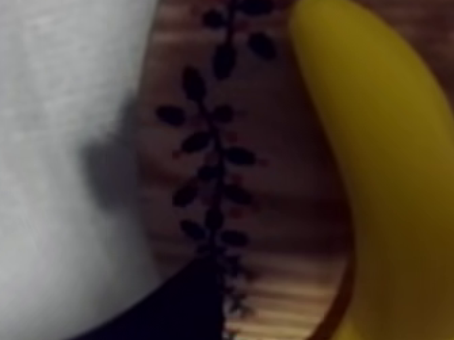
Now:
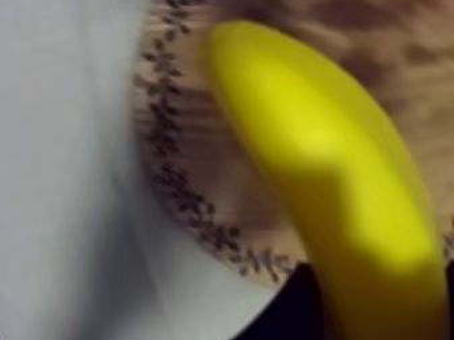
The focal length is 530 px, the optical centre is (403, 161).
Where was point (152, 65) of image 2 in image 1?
[181, 137]
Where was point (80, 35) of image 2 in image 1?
[12, 43]
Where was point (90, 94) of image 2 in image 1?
[50, 173]
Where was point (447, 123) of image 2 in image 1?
out of view
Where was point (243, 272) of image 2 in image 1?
out of view
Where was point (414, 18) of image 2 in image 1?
out of view
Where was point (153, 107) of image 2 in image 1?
[191, 230]
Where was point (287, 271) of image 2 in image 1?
out of view
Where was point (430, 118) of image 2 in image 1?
out of view
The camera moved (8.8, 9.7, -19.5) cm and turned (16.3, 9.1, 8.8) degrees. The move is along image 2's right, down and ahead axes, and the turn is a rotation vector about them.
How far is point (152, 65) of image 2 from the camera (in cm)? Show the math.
In image 1: (181, 137)
Lens distortion: too large to triangulate
Estimated depth ≈ 30.1 cm
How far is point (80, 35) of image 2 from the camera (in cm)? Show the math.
In image 1: (12, 43)
Lens distortion: too large to triangulate
Estimated depth ≈ 28.9 cm
